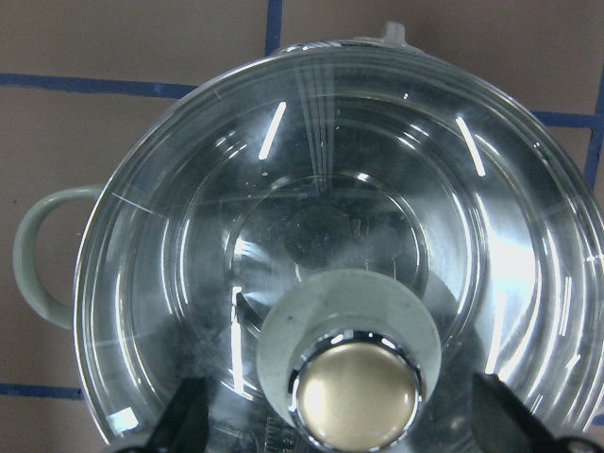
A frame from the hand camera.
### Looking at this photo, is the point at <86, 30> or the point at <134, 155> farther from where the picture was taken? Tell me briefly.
The point at <86, 30>, by depth.

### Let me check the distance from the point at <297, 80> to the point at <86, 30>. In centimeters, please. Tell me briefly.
The distance is about 20.3 centimetres.

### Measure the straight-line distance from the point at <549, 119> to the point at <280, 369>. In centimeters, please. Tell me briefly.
Best guess: 27.7 centimetres.

